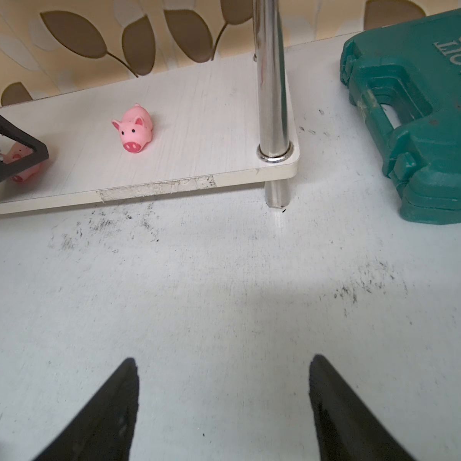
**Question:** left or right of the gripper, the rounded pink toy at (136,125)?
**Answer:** left

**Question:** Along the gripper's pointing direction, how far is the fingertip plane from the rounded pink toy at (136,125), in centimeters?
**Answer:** 22.1

